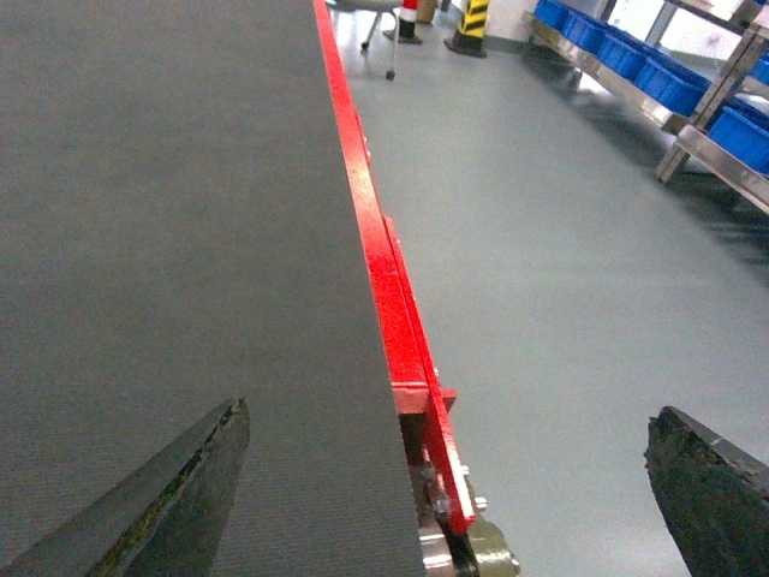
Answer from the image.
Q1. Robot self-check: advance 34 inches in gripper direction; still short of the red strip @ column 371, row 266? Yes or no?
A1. no

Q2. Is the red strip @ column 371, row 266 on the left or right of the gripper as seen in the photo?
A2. left

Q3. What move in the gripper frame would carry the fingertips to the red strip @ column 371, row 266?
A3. left by 1.3 inches, down by 5.5 inches, forward by 13.6 inches

